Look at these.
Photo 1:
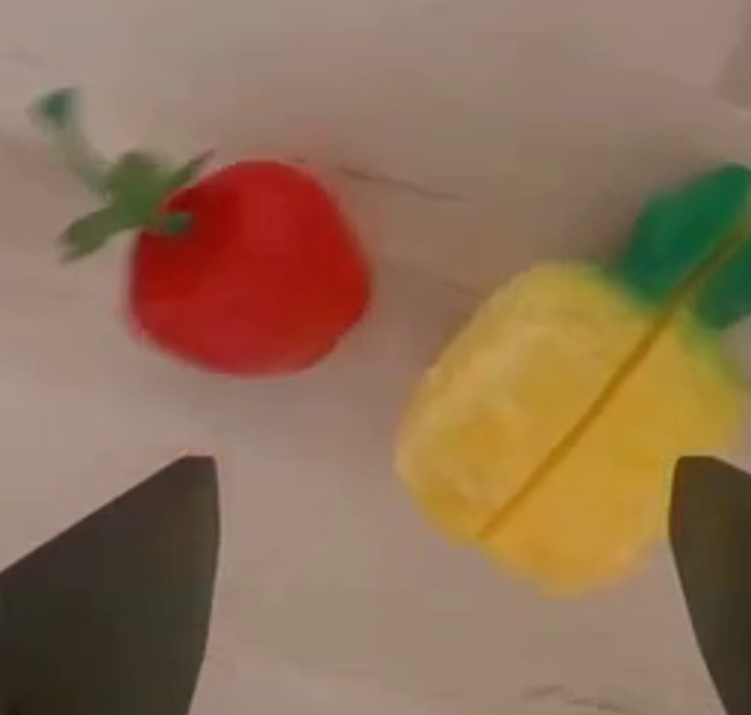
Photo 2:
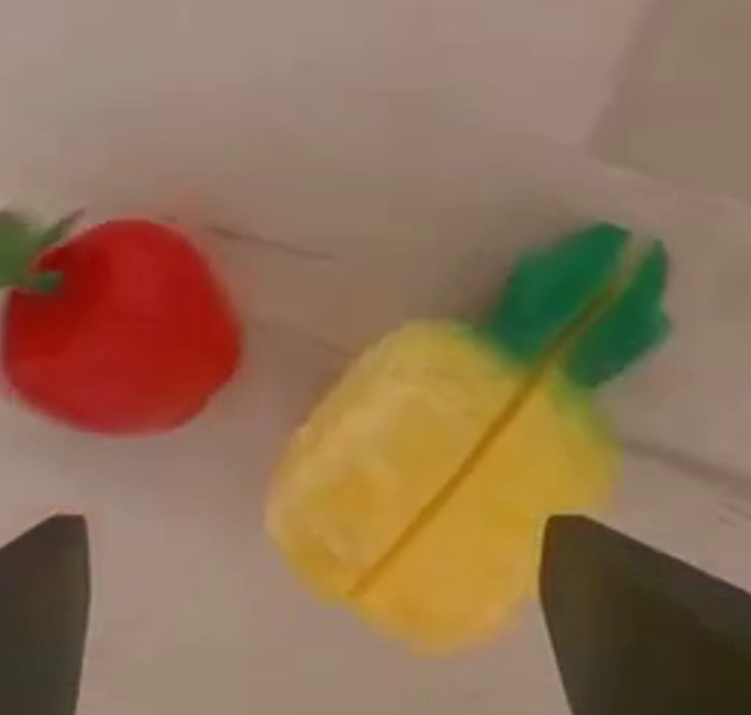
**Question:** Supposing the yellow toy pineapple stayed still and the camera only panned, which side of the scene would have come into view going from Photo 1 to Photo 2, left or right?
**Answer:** right

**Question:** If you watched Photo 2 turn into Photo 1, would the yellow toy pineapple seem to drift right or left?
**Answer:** right

